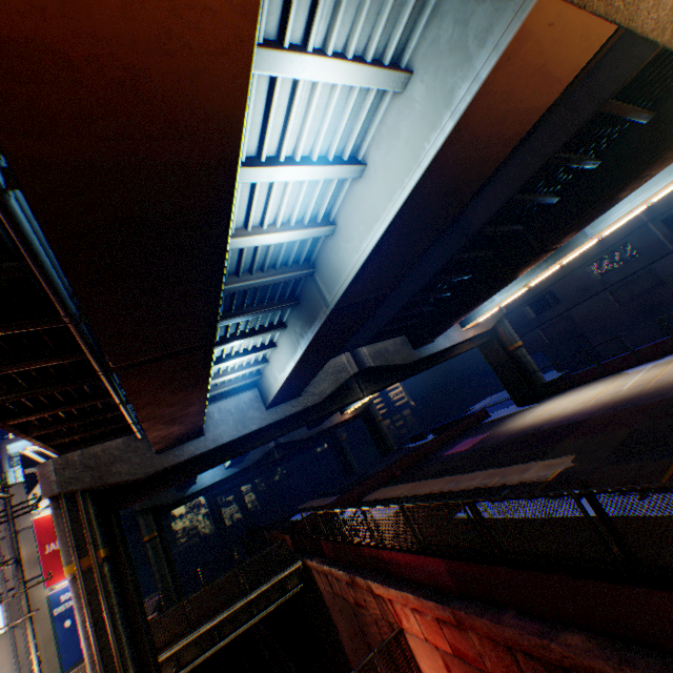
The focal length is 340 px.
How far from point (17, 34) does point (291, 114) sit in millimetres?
3763

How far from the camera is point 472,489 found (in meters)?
14.6

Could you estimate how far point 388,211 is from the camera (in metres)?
6.79

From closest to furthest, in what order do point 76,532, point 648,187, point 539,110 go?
point 539,110
point 76,532
point 648,187

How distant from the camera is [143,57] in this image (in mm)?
2729

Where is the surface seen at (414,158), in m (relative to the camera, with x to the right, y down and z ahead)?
(1.38, -3.13, 5.91)

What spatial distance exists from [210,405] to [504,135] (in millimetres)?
16335

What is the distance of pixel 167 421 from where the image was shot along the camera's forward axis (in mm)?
11953

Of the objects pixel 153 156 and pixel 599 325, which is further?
pixel 599 325

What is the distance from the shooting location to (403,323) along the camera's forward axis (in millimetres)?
22094

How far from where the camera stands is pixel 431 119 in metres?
5.44

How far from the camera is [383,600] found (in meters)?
10.9

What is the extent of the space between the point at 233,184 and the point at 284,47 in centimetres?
206

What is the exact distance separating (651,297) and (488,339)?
1404cm

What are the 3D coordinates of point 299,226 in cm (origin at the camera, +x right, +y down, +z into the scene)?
(-89, -262, 802)

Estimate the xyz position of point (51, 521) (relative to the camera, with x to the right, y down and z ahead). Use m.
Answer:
(-19.38, 12.53, 22.84)

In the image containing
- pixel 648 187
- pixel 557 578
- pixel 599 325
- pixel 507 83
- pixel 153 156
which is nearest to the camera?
pixel 153 156

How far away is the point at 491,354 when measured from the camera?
98.3 ft

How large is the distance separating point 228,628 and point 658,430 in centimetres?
2096

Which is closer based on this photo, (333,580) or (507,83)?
(507,83)

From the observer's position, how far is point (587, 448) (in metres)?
12.6

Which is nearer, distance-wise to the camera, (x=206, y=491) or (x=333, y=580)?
(x=333, y=580)

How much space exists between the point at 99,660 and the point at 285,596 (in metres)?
10.1
